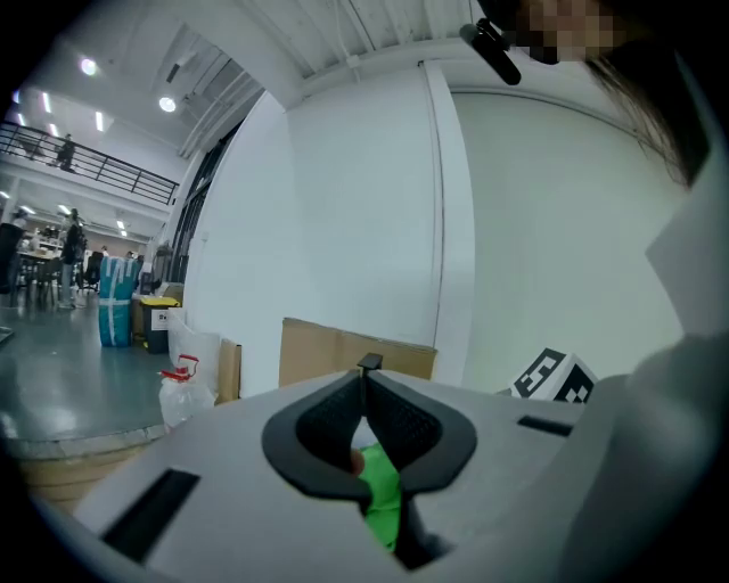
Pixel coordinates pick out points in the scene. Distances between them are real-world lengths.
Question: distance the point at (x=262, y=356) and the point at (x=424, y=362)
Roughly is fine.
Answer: 75 centimetres

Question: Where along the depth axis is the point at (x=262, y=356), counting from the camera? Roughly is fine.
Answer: 75 centimetres

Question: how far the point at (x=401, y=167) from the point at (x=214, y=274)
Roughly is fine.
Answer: 143 centimetres

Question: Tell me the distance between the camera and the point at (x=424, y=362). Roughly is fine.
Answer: 46 centimetres

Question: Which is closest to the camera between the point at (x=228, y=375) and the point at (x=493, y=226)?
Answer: the point at (x=493, y=226)

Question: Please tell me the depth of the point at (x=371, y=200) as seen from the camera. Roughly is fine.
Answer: 63 centimetres

